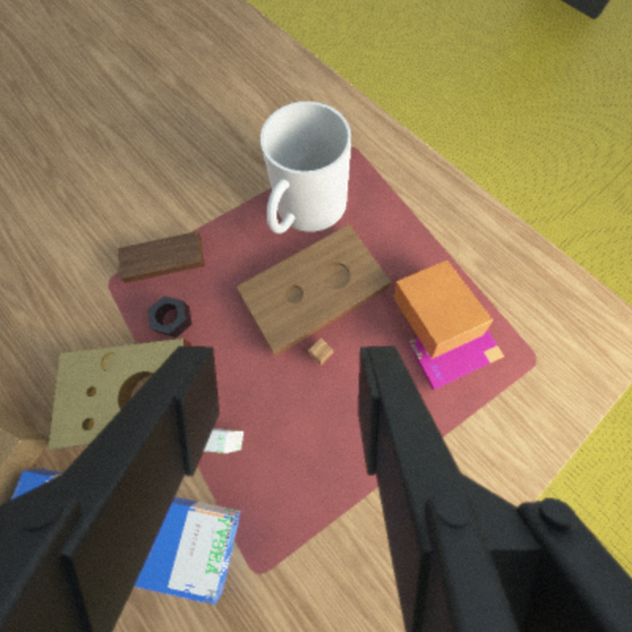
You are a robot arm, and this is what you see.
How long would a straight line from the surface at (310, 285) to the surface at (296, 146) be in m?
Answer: 0.17
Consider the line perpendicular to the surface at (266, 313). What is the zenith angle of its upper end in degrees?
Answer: 0
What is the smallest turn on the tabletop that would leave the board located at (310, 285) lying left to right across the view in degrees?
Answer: 31
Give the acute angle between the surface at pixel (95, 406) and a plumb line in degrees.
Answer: 90
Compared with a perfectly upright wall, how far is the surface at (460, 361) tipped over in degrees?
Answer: 90
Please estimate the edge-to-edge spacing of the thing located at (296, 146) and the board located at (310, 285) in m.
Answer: 0.02
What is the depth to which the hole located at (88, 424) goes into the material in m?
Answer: 0.01
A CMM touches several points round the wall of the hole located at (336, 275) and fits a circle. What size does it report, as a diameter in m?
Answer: 0.03
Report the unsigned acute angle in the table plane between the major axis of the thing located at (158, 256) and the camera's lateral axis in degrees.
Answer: 13
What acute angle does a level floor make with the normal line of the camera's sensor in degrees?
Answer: 73
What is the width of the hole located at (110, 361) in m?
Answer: 0.02
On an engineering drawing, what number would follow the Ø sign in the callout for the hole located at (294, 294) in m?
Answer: 0.02
